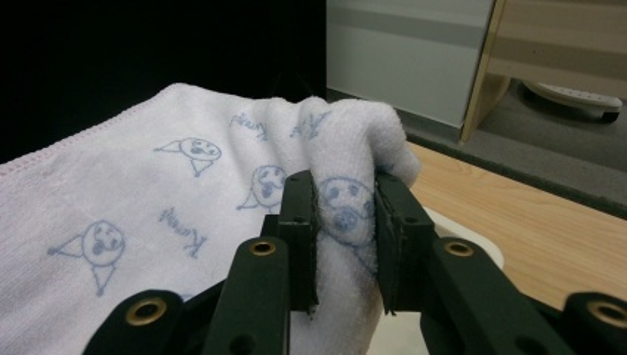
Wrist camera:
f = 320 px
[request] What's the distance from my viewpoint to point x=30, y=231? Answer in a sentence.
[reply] Its depth is about 0.110 metres.
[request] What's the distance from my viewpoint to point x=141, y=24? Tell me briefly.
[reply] Roughly 0.892 metres.
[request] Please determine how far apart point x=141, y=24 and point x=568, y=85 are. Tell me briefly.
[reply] Approximately 1.361 metres.
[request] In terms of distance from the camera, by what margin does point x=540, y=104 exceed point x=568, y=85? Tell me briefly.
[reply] 0.503 metres.
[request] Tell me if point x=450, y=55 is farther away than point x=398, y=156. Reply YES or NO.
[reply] YES
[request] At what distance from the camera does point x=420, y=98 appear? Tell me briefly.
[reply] Depth: 1.378 metres.
